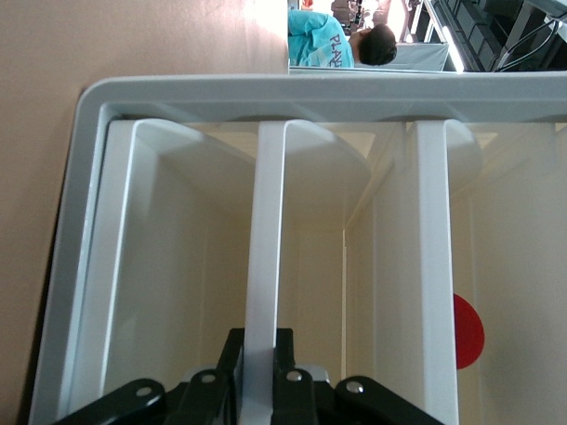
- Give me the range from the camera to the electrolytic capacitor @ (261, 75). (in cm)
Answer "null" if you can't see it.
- null
- Estimate how far the thin white drawer lip @ (265, 264) lies from point (441, 156) in the physical scene. (in cm)
Answer "null" if you can't see it.
- Approximately 8.7 centimetres.
